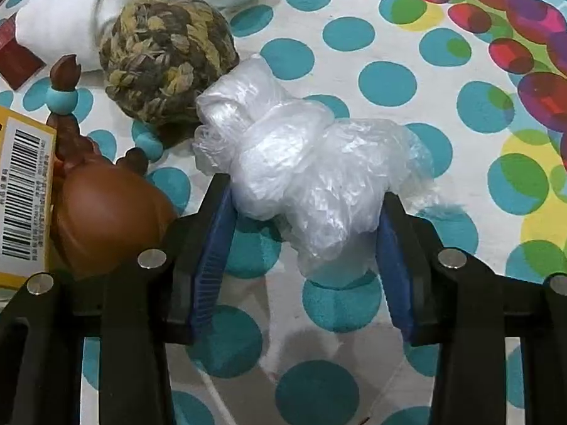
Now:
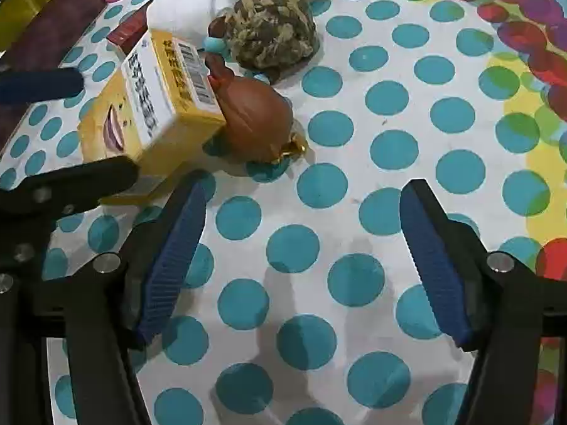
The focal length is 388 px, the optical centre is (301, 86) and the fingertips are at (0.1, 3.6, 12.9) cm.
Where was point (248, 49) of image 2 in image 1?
[124, 99]
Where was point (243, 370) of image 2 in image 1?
out of view
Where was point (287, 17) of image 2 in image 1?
[186, 52]
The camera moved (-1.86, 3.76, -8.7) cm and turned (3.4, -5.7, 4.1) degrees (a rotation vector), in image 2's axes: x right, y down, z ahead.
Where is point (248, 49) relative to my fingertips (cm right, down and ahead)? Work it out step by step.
Match in image 1: (124, 99)
Lens distortion: significant, but it mostly cancels in the depth
With the camera's turn undone = (124, 99) rotated by (-3.4, 5.7, -4.1) degrees = (170, 132)
Parallax in y = 132 − 49 = 83 px
Pixels from centre = 132 − 86 = 46 px
Depth = (focal length × move down − pixels from centre × move ahead) / parallax = (388 × 3.76 − 46 × (-8.7)) / 83 = (1458.88 − (-400.2)) / 83 = 1859.08 / 83 = 22.4 cm
Right of the camera = (x − centre x) × depth / focal length = (248 − 301) × 22.4 / 388 = -3.1 cm
Down from the camera = (y − centre y) × depth / focal length = (49 − 86) × 22.4 / 388 = -2.1 cm
Offset = (right, down, depth) − fingertips = (-3.1, -2.1, 22.4) − (0.1, 3.6, 12.9) = (-3.2, -5.7, 9.5) cm
Is that point where the fingertips would close? no
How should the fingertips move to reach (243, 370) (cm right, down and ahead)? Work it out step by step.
Match in image 1: out of view, so can't triangulate
Depth ≈ 12.8 cm
Right of the camera ≈ -2.4 cm
Down from the camera ≈ 11.8 cm
Offset = (right, down, depth) − fingertips = (-2.4, 11.8, 12.8) − (0.1, 3.6, 12.9) = (-2.5, 8.2, -0.1) cm
Is that point where the fingertips would close? no
